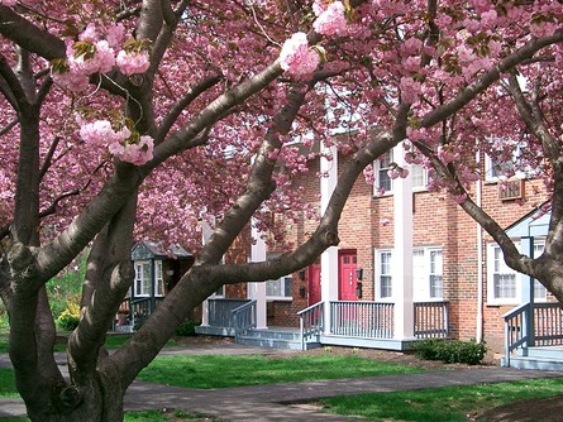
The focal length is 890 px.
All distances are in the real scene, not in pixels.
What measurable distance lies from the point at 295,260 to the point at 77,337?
2094 millimetres

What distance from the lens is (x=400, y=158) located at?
2423cm

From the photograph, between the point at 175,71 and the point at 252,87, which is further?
the point at 175,71

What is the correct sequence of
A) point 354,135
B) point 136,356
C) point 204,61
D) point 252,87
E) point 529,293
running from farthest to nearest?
point 529,293 > point 354,135 > point 204,61 > point 136,356 > point 252,87

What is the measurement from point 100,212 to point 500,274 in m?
16.3

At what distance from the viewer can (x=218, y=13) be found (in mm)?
10147

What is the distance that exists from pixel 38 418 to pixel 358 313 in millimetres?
16224

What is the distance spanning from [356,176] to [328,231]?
2.53 feet

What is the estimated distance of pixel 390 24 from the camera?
996cm

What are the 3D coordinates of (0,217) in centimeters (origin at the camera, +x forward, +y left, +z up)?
(2446, 771, -19)

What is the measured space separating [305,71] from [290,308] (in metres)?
23.5

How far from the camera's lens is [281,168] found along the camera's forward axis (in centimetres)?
1098

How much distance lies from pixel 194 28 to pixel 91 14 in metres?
1.87

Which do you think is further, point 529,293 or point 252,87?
point 529,293

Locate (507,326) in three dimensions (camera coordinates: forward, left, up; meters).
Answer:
(19.59, -5.00, -2.55)

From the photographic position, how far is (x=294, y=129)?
14.5m

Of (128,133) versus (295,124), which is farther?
(295,124)

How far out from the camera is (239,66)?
34.0ft

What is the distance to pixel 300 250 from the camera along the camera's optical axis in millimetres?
7868

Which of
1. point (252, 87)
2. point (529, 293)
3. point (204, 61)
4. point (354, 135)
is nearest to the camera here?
point (252, 87)

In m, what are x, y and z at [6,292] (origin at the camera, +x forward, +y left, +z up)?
(8.00, 2.47, -0.73)

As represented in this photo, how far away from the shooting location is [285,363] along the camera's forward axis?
2084 cm

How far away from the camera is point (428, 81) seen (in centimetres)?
920
